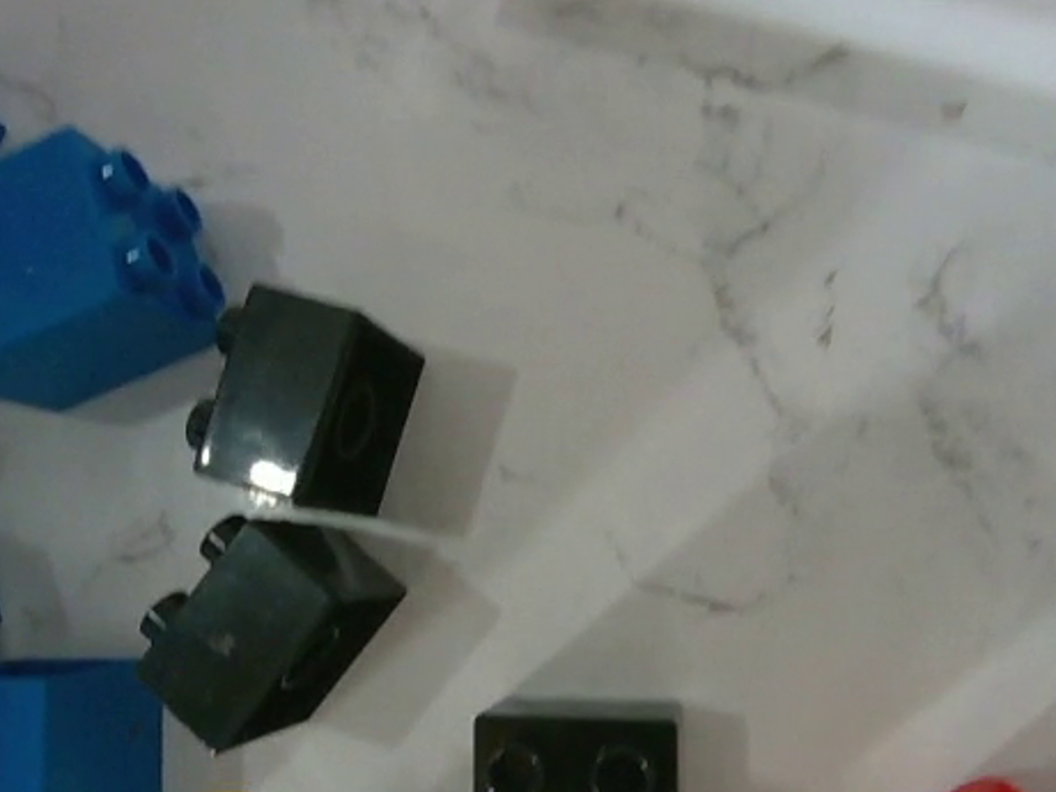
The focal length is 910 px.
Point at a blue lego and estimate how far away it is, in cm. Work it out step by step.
Pixel: (58, 283)
Edge pixels: (2, 158), (104, 392)
Apparent span = sqrt((104 - 2)**2 + (392 - 158)**2) = 255 px
True span ~ 4.3 cm
Depth = focal length * true span / apparent span = 910 * 4.3 / 255 = 15.3 cm
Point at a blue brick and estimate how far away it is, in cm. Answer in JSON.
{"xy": [1, 756], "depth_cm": 14.0}
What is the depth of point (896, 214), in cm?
15.3
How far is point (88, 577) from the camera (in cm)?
17.5
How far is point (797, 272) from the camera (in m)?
0.156
